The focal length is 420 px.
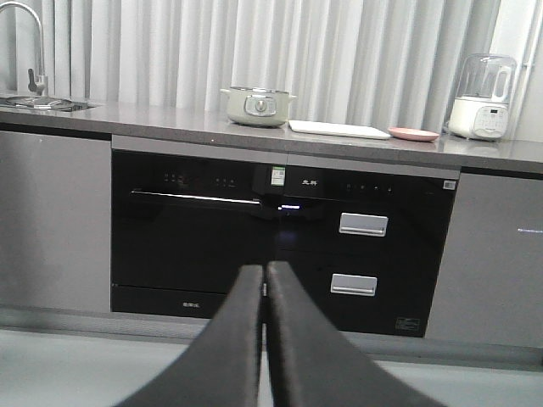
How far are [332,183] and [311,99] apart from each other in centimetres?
68.5

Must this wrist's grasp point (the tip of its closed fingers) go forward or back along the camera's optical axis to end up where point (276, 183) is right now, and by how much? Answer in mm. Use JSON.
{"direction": "forward", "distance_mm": 1333}

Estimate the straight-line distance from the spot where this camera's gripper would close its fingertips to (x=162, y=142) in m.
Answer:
1.30

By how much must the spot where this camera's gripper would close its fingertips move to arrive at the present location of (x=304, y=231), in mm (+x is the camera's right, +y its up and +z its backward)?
(150, -130, -1381)

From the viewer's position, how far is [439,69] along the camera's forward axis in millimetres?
2002

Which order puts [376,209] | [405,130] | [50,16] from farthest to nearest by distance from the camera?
[50,16] > [405,130] > [376,209]

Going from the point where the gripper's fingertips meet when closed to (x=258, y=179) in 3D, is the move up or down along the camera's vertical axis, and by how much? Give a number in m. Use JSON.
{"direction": "up", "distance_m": 0.055}

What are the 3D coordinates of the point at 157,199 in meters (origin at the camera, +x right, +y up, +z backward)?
(-0.353, -0.045, -1.419)

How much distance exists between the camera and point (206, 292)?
1519 millimetres

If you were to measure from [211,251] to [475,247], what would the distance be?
0.94m

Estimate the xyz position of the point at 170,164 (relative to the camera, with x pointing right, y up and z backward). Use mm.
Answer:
(-303, 71, -1385)

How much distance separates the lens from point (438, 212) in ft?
4.86

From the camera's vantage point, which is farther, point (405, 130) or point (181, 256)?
point (405, 130)

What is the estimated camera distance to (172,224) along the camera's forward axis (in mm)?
1449

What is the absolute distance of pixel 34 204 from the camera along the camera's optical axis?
1.42 m

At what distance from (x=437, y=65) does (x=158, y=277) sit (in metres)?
1.57

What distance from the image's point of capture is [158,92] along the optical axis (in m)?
2.03

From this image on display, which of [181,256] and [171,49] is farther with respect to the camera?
[171,49]

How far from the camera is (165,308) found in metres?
1.53

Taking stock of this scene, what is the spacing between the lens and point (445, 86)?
79.01 inches

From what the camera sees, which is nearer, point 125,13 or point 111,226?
point 111,226

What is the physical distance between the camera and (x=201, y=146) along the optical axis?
137.0 centimetres

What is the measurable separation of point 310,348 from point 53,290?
1655mm

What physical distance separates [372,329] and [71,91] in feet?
5.65

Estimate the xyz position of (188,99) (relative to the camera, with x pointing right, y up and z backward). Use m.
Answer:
(-0.354, 0.420, -2.031)

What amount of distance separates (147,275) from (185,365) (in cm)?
151.4

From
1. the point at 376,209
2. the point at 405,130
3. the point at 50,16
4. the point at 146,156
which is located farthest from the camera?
the point at 50,16
